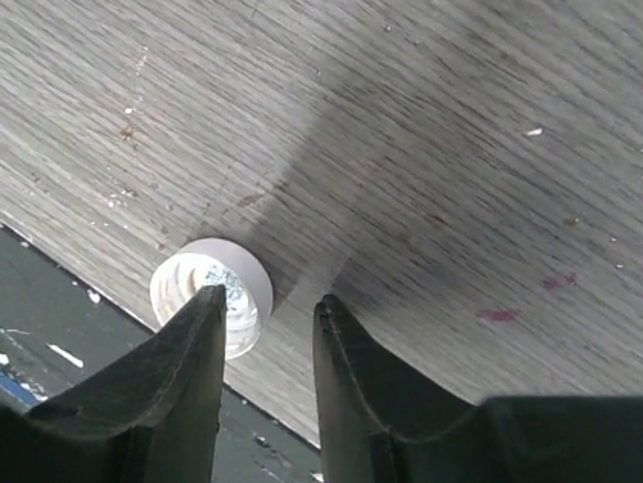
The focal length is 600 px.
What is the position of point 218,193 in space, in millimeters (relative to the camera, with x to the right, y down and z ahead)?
(-25, -12, 146)

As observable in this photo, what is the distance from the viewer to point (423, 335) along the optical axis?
5.77 inches

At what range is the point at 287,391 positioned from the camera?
6.59 inches

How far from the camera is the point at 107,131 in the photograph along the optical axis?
147mm

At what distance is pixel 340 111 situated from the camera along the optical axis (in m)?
0.128

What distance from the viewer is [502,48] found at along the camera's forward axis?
0.114m

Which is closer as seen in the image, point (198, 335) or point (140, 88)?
point (198, 335)

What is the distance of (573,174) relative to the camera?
121 mm

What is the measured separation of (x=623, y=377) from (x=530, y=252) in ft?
0.119

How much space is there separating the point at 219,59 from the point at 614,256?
9.3 centimetres

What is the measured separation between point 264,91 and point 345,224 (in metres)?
0.035

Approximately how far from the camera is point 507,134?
0.121 m

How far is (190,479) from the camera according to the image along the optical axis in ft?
0.310

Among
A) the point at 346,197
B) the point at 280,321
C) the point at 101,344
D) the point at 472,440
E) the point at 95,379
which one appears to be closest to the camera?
the point at 472,440

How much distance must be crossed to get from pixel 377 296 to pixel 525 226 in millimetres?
38

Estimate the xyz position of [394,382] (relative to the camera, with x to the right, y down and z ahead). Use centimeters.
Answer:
(1.1, 2.1, 9.1)

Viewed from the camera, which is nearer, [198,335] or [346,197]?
[198,335]

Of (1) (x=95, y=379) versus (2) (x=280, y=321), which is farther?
(2) (x=280, y=321)

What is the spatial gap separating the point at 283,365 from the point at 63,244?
0.072 metres

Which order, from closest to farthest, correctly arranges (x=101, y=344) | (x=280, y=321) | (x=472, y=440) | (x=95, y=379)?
(x=472, y=440) < (x=95, y=379) < (x=280, y=321) < (x=101, y=344)

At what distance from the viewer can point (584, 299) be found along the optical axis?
0.430ft

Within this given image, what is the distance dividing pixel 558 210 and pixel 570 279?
16 millimetres

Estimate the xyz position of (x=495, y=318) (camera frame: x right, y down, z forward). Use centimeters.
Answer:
(3.9, 1.7, 13.9)
